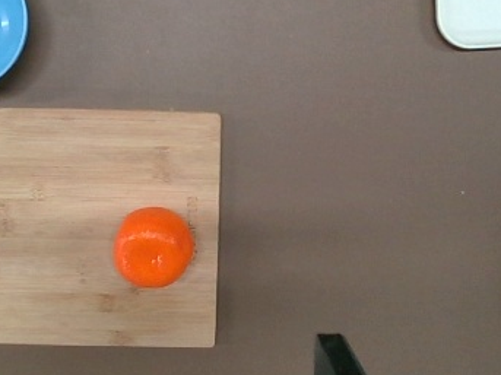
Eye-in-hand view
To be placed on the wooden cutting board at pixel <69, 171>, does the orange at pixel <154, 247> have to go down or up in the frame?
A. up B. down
A
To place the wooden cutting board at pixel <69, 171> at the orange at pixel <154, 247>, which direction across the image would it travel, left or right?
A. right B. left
A
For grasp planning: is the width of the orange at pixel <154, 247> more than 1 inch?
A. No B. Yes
B
